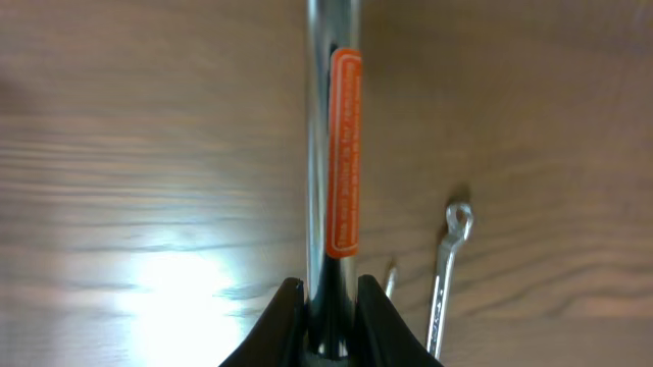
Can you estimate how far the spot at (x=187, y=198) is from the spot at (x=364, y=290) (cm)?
16.0 cm
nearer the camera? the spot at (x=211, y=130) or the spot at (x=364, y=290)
The spot at (x=364, y=290)
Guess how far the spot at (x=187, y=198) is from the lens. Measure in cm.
20.7 cm
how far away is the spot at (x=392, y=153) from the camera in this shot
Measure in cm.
21.4 cm
